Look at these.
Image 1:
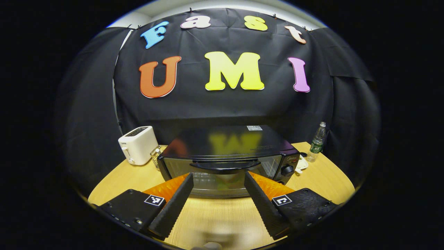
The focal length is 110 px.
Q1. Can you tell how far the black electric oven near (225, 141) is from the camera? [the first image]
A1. ~26.9 centimeters.

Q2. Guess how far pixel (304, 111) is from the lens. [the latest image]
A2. ~58.3 centimeters.

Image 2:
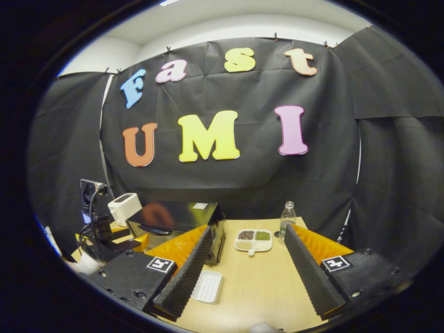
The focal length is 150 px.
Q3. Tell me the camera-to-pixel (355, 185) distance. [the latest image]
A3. ~64.7 centimeters.

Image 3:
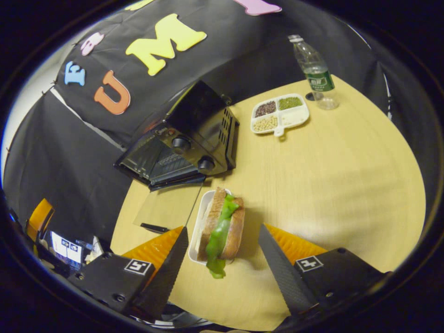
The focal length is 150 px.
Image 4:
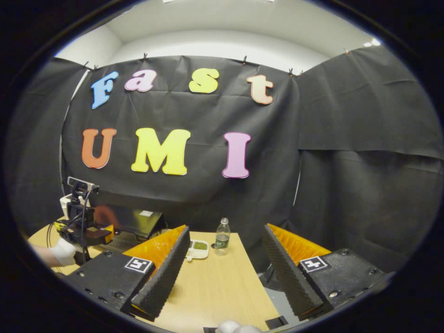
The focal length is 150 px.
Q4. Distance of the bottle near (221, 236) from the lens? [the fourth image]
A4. ~57.7 centimeters.

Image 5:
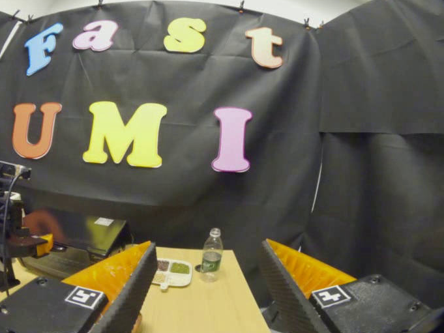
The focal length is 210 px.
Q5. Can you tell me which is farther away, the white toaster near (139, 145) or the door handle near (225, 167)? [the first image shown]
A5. The white toaster.

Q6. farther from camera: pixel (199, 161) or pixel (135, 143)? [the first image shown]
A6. Pixel (135, 143).

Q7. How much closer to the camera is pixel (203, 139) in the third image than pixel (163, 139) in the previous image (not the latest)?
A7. 55.1 centimeters.

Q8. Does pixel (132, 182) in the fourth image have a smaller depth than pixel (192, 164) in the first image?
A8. Nope.

